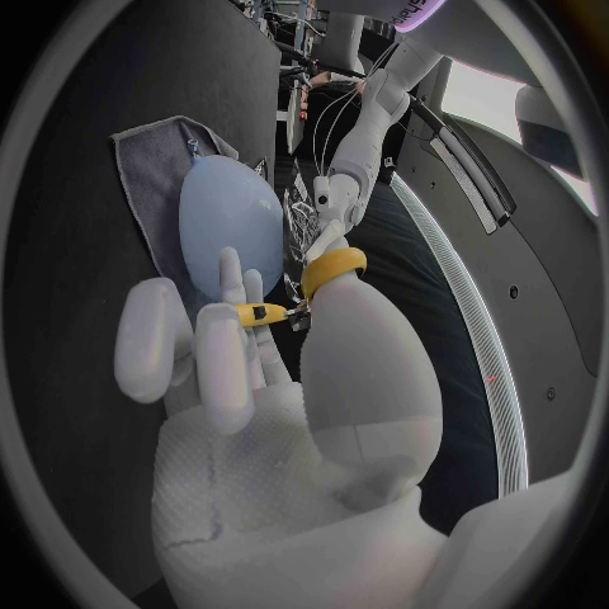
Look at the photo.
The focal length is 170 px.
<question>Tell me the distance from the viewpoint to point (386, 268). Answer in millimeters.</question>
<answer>1210 mm</answer>
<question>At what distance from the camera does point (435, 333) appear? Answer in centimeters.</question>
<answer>96 cm</answer>
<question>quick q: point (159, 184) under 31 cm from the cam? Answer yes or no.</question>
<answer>Yes</answer>
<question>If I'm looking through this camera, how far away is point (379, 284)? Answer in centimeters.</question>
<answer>110 cm</answer>
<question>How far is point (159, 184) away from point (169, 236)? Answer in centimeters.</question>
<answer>6 cm</answer>
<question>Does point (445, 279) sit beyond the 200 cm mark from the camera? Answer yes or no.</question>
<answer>No</answer>
